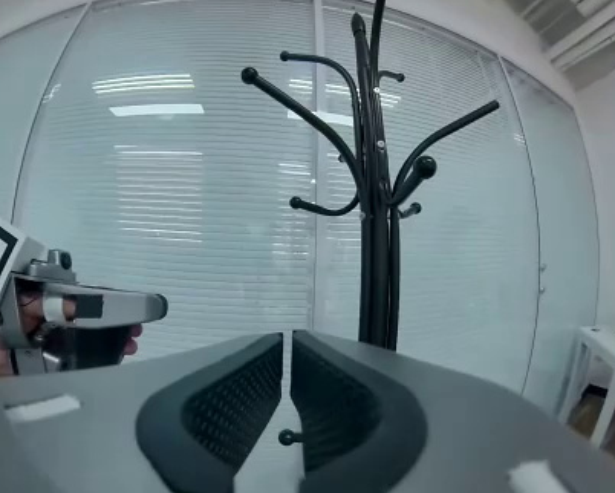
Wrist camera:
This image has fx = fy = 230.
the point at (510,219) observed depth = 86.1 cm
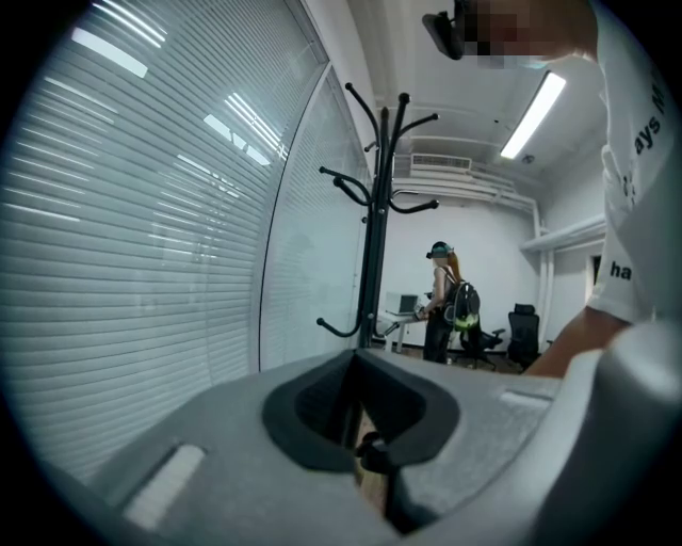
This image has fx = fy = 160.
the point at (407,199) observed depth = 292.8 cm
